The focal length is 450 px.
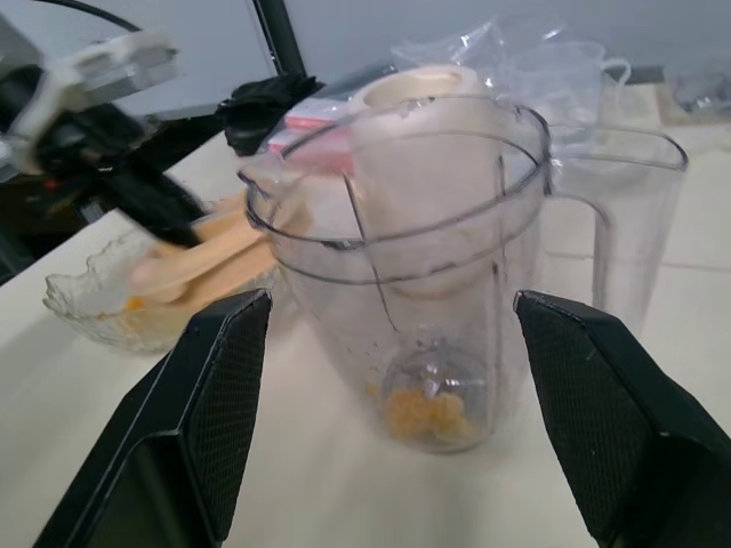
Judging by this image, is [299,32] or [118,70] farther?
[299,32]

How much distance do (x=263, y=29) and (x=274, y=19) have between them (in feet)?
0.104

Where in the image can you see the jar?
[411,262]

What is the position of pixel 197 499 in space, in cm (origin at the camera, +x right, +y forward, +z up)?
(-2.2, 6.1, -3.1)

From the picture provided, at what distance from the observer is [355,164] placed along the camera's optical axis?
25.0 cm

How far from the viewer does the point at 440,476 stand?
0.252 m

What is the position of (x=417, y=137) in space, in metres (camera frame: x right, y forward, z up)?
(0.032, 0.248, 0.074)

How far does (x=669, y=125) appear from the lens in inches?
19.03

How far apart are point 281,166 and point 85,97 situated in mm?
101

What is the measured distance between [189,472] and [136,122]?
0.814ft

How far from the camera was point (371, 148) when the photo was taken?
251 millimetres

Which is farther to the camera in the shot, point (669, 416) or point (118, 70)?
point (118, 70)

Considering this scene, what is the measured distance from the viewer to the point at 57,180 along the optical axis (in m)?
0.244

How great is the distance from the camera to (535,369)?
3.69 inches

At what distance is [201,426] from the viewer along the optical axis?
6.1 centimetres

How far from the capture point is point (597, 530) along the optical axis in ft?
0.227

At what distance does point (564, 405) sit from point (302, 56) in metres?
1.091

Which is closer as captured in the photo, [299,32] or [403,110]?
[403,110]
